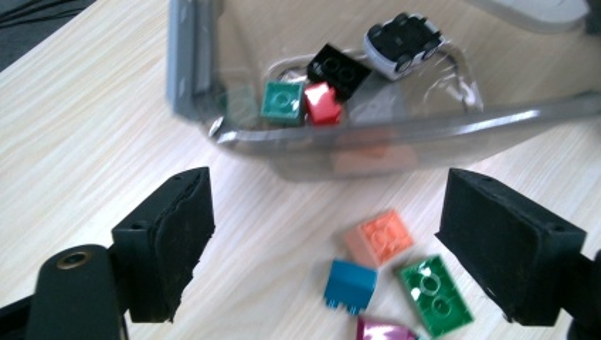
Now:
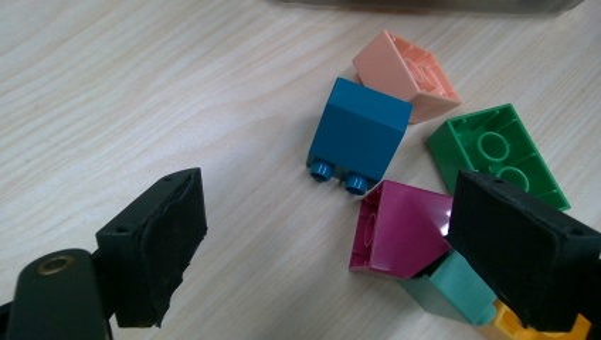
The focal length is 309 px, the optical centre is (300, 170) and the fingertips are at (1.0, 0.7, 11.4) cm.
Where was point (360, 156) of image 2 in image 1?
[353, 299]
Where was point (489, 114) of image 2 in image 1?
[426, 263]
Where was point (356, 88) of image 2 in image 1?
[345, 266]
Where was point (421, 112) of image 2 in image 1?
[387, 257]
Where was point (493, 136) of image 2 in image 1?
[430, 277]
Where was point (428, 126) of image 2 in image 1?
[395, 261]
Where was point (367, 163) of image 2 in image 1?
[357, 302]
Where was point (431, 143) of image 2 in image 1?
[396, 276]
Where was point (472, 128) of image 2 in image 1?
[417, 271]
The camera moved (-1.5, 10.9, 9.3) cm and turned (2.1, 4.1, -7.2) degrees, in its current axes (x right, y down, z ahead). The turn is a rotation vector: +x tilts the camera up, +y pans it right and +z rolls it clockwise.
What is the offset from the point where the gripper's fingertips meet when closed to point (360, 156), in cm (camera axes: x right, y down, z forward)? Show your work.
Same point in image 1: (353, 299)
Lens distortion: small
Corrected for the turn = (353, 299) rotated by (-2.1, -4.1, 7.2) degrees = (314, 316)
Parallax in y = 316 − 156 = 160 px
Pixels from centre = 316 − 170 = 146 px
Depth = (focal length × move down − pixels from centre × move ahead) / parallax = (309 × 10.9 − 146 × 9.3) / 160 = (3368.1 − 1357.8) / 160 = 2010.3 / 160 = 12.6 cm
Right of the camera = (x − centre x) × depth / focal length = (360 − 300) × 12.6 / 309 = 2.4 cm
Down from the camera = (y − centre y) × depth / focal length = (156 − 170) × 12.6 / 309 = -0.6 cm
Offset = (right, down, depth) − fingertips = (2.4, -0.6, 12.6) − (1.0, 0.7, 11.4) = (1.4, -1.3, 1.2) cm
Between the fingers? no
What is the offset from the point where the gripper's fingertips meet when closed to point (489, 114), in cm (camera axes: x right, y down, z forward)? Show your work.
Same point in image 1: (426, 263)
Lens distortion: small
Corrected for the turn = (426, 263) rotated by (-2.1, -4.1, 7.2) degrees = (389, 287)
Parallax in y = 287 − 114 = 173 px
Pixels from centre = 287 − 170 = 117 px
Depth = (focal length × move down − pixels from centre × move ahead) / parallax = (309 × 10.9 − 117 × 9.3) / 173 = (3368.1 − 1088.1) / 173 = 2280 / 173 = 13.2 cm
Right of the camera = (x − centre x) × depth / focal length = (489 − 300) × 13.2 / 309 = 8.1 cm
Down from the camera = (y − centre y) × depth / focal length = (114 − 170) × 13.2 / 309 = -2.4 cm
Offset = (right, down, depth) − fingertips = (8.1, -2.4, 13.2) − (1.0, 0.7, 11.4) = (7.1, -3.1, 1.8) cm
Between the fingers? no
